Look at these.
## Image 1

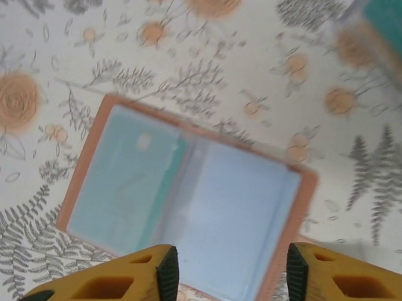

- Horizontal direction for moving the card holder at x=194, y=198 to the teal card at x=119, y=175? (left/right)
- Left.
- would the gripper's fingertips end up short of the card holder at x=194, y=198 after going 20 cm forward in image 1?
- No.
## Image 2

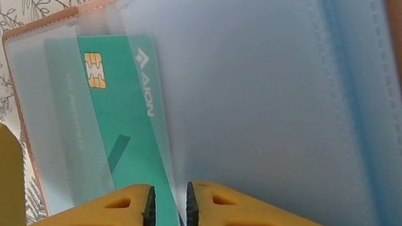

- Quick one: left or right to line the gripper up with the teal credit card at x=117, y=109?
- Left.
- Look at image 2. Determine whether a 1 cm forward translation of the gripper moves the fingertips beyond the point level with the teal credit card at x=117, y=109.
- No.
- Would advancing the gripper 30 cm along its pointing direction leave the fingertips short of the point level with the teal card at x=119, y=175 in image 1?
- No.
